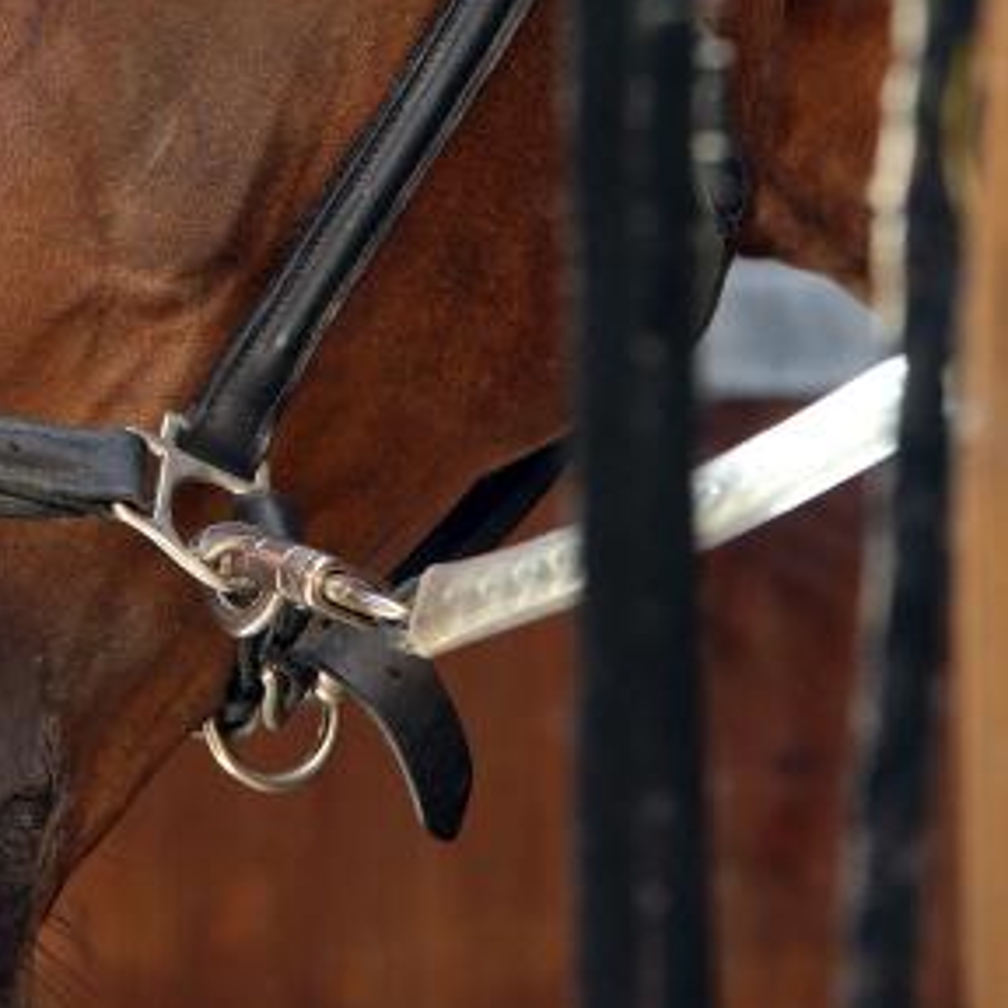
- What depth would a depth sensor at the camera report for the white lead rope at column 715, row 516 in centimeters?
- About 141 cm from the camera.
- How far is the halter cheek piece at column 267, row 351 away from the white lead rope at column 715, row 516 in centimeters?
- That's roughly 13 cm.
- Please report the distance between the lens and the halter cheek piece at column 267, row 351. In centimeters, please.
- It's 140 cm away.
